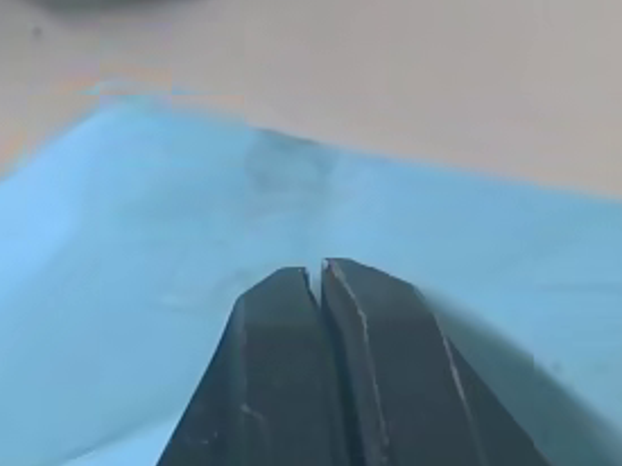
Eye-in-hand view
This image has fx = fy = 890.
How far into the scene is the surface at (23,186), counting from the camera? 0.127 m
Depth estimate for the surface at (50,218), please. 0.119 m
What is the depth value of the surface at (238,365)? 0.073 m
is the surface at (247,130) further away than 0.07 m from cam yes
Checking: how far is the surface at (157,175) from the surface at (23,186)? 0.025 m
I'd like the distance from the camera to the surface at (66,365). 0.111 m
